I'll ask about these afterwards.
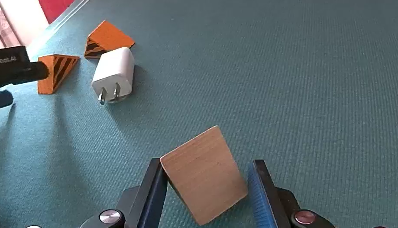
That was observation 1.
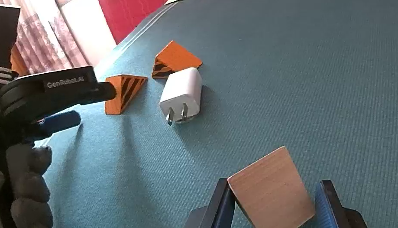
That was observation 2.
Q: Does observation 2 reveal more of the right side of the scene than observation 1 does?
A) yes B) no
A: B) no
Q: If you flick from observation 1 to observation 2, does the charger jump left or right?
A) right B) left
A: A) right
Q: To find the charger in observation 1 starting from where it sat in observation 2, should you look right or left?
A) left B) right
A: A) left
